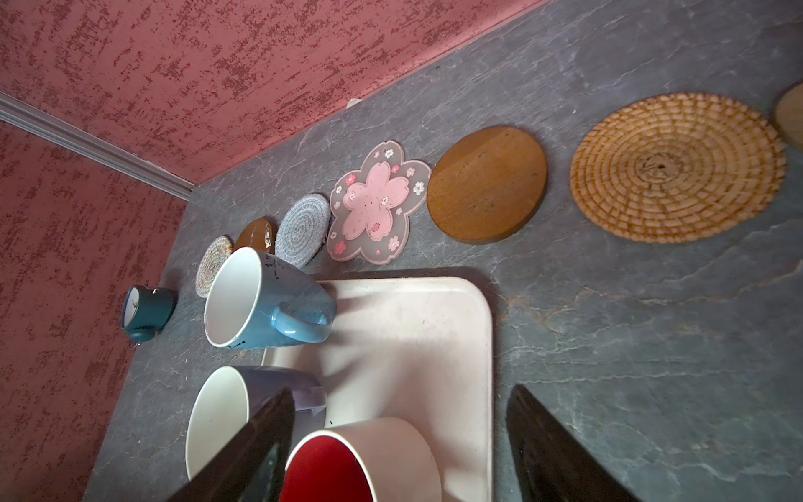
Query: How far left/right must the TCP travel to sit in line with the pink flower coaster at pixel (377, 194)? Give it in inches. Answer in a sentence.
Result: I need to move sideways to line up with the pink flower coaster at pixel (377, 194), and the move is 1.0 in left.
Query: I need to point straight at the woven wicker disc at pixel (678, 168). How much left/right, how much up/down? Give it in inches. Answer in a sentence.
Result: In its own frame, the gripper should go toward the woven wicker disc at pixel (678, 168) by 7.4 in right and 1.8 in up.
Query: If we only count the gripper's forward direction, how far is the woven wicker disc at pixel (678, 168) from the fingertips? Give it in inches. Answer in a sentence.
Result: Counting only the direction the gripper points, the woven wicker disc at pixel (678, 168) is ahead of the jaw tips by 5.1 in.
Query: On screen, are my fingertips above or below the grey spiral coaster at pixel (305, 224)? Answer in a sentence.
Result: The fingertips appear below the grey spiral coaster at pixel (305, 224) in the image.
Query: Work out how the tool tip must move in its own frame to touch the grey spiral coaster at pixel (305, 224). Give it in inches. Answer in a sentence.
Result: In the end effector's own frame, reaching the grey spiral coaster at pixel (305, 224) takes a move of 5.1 in left, 2.5 in down and 11.9 in forward.
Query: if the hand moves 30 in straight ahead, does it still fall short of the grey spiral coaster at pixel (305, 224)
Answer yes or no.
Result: no
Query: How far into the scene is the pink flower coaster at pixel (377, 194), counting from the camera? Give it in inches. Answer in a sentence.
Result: The z-distance from the camera to the pink flower coaster at pixel (377, 194) is 13.4 in.
